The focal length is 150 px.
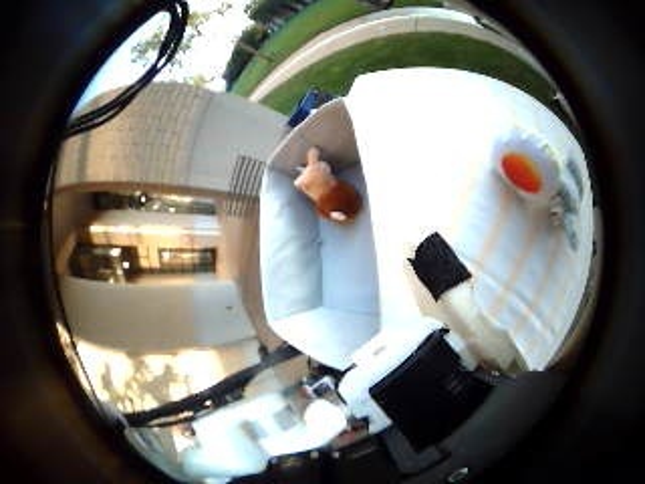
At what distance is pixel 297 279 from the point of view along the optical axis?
328mm

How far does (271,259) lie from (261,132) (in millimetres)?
1302

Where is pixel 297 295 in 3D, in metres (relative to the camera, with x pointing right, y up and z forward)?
(-0.054, -0.125, 0.319)

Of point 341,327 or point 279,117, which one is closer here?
point 341,327

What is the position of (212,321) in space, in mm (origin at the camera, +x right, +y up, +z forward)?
(-2371, -1814, 2600)

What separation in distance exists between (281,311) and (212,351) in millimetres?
3325

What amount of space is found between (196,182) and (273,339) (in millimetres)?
2547

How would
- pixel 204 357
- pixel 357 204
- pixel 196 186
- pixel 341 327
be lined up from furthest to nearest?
pixel 204 357, pixel 196 186, pixel 357 204, pixel 341 327

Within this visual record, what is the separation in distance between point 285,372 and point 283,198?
2895 millimetres

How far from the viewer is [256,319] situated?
2736mm

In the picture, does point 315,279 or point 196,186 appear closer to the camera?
point 315,279

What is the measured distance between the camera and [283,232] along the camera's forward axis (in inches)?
12.84

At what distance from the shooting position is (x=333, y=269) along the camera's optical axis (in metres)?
0.350

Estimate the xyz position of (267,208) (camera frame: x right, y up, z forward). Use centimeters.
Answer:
(-11.5, 6.2, 30.9)

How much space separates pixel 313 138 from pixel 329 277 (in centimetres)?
29.8

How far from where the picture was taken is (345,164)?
0.315 metres

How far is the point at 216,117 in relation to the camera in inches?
32.16

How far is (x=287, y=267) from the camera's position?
319mm

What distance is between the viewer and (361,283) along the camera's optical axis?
11.65 inches

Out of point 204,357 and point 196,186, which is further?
point 204,357

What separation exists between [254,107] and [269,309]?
57.81 inches

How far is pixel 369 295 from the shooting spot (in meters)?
0.280

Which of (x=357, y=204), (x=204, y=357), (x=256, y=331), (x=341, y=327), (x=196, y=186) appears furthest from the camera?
(x=256, y=331)
